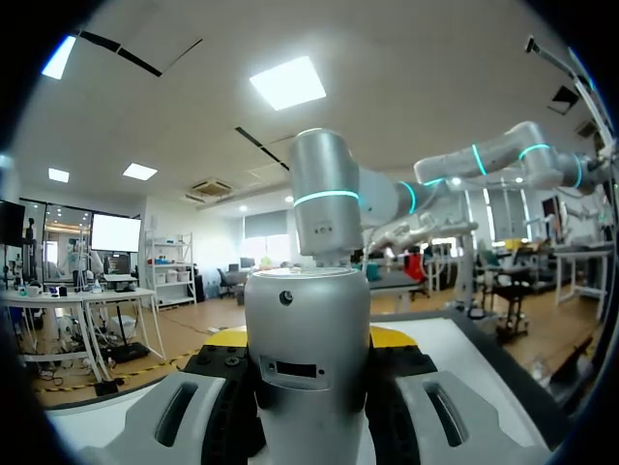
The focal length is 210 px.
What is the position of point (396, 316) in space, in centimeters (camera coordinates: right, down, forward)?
(29.4, 27.5, 65.8)

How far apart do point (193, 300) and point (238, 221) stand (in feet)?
8.93

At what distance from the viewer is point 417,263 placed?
3655 millimetres

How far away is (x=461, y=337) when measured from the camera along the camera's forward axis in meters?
0.38

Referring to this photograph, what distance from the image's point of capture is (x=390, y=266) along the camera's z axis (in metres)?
4.32

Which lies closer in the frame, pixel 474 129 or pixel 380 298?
pixel 474 129

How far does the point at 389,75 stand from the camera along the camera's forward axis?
1.43m

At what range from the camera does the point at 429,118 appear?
6.663 feet

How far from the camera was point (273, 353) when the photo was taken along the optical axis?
6.7 centimetres

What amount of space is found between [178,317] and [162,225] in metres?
2.28

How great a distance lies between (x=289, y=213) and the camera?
5229 mm

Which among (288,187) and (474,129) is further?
(288,187)

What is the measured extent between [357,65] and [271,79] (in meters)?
0.80

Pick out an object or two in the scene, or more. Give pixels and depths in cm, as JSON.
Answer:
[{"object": "probe", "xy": [308, 359], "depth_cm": 6.4}]

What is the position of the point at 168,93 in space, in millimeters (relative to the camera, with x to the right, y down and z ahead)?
(-1474, -1481, 1272)

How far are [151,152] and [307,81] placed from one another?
246.8 centimetres

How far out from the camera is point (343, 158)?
282mm

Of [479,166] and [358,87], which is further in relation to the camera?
[358,87]
